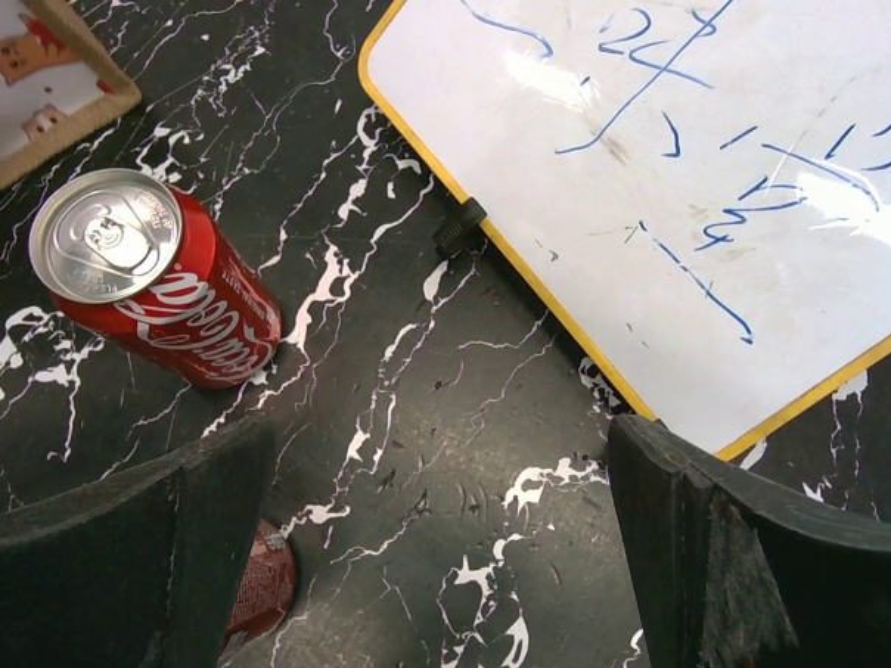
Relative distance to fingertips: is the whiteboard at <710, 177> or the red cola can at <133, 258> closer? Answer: The red cola can.
